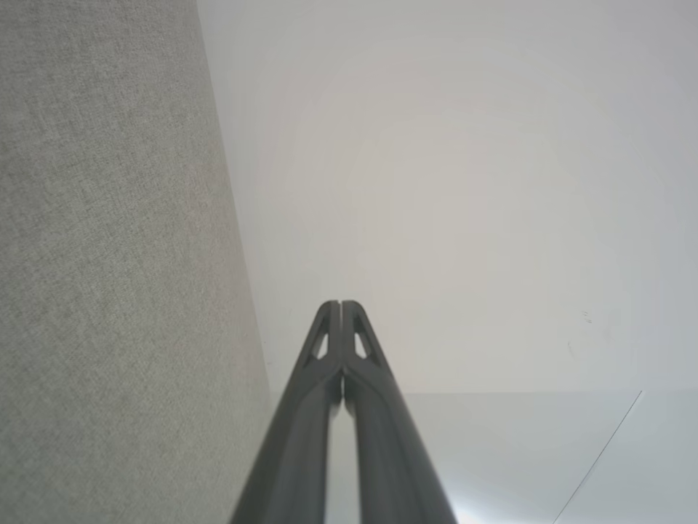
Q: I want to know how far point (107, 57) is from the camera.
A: 18.1 centimetres.
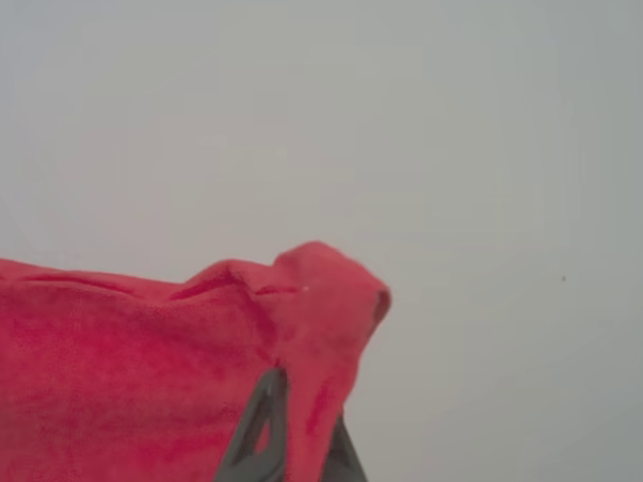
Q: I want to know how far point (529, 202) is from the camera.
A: 41.8 centimetres.
